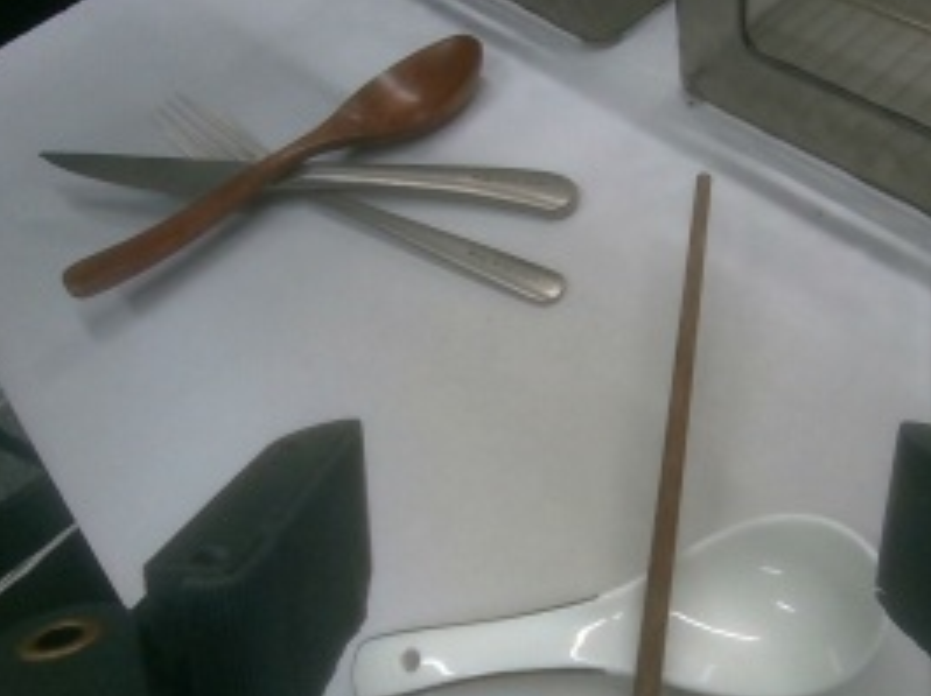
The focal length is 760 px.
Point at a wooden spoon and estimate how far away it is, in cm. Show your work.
Pixel: (414, 96)
Opposite edges: (66, 270), (476, 65)
Span in pixels = sqrt((476 - 66)**2 + (270 - 65)**2) = 458 px
Physical span ~ 17.3 cm
Depth = focal length * physical span / span in pixels = 760 * 17.3 / 458 = 28.7 cm
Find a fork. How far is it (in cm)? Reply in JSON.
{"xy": [208, 138], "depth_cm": 33.0}
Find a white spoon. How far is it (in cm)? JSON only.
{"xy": [775, 613], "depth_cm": 18.1}
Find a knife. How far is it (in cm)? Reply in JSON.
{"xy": [537, 194], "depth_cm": 27.3}
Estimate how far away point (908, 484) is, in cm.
9.2
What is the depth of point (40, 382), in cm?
28.0
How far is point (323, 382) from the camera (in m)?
0.256
